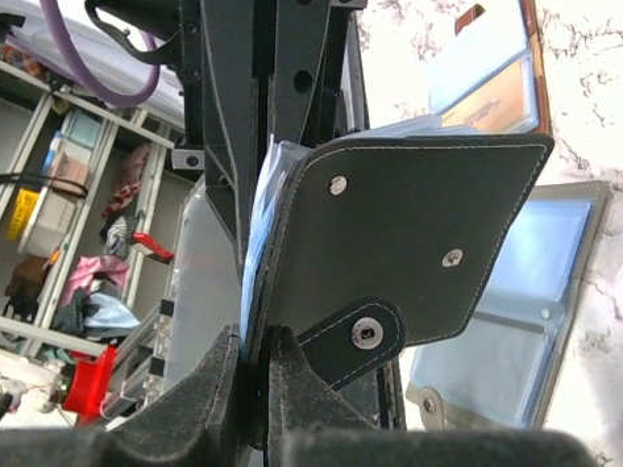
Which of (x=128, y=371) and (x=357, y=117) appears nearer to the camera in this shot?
(x=357, y=117)

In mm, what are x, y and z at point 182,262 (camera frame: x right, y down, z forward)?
(-250, 56, 986)

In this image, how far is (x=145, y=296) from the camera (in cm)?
233.6

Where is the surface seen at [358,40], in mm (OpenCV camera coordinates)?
(59, -245, 674)

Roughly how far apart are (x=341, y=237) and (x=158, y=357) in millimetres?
812

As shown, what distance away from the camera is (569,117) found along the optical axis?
0.345 metres

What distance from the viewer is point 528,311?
11.85 inches

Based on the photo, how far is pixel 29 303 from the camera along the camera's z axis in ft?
7.090

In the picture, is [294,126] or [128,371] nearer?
[294,126]

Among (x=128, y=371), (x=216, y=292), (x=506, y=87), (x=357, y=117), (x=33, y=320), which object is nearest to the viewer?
(x=506, y=87)

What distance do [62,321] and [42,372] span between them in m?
1.097

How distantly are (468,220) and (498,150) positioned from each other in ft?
0.078

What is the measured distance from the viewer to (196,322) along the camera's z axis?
80.1 centimetres

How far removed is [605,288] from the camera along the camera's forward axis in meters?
0.279

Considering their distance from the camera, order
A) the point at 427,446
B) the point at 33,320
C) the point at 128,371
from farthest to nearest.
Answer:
1. the point at 33,320
2. the point at 128,371
3. the point at 427,446

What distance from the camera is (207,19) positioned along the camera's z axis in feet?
0.658

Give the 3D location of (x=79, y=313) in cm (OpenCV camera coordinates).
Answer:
(-94.4, 32.6, 203.2)

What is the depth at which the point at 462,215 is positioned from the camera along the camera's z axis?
17.1 centimetres

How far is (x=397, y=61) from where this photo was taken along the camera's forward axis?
567 mm

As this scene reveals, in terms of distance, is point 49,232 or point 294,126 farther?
point 49,232

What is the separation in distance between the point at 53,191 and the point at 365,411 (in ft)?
7.385

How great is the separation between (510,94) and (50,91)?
2671 mm

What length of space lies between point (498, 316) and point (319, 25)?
205mm
